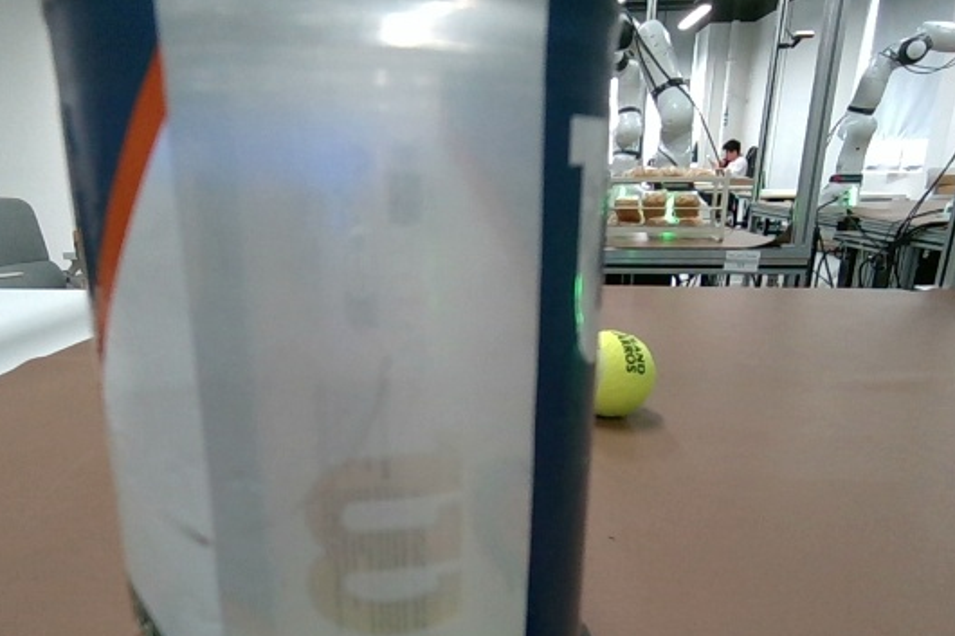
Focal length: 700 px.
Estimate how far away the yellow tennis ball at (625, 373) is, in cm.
52.7
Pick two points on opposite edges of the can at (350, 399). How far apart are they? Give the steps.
Actual span ≈ 6.4 cm
Opposite edges: (105, 399), (590, 399)
Apparent span = 590 - 105 = 485 px
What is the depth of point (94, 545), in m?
0.370
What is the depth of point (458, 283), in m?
0.082
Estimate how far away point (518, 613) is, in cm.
9.6
